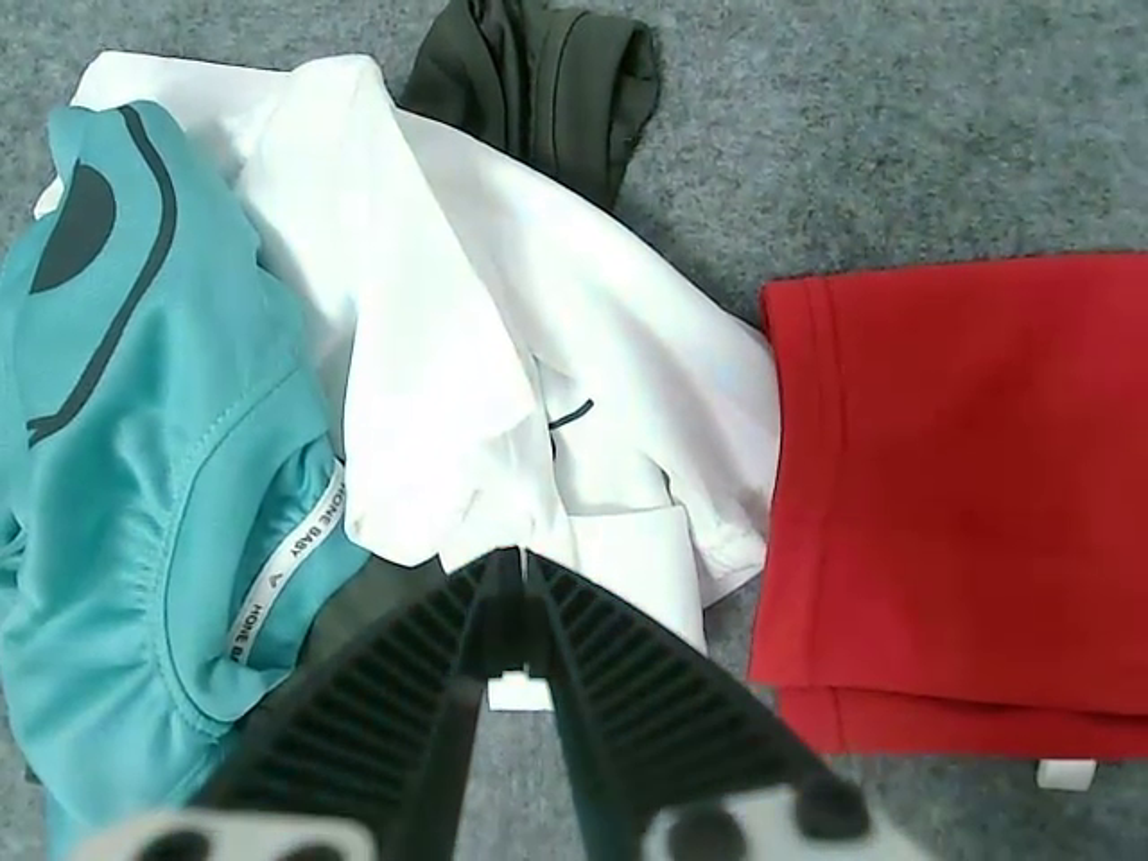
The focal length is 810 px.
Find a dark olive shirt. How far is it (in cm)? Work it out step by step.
Location: (540, 74)
Endpoints: (427, 33), (645, 125)
Apparent span = √((645 − 427)² + (125 − 33)²) = 237 px
Real span ≈ 7.9 cm
Depth = focal length × real span / apparent span = 810 × 7.9 / 237 = 27.0 cm
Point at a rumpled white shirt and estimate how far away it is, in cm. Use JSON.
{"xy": [487, 359], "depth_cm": 21.6}
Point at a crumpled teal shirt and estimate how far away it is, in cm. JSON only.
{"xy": [146, 413], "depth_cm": 21.7}
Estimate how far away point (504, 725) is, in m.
0.265
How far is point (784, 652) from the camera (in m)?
0.241
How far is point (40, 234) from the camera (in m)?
0.276
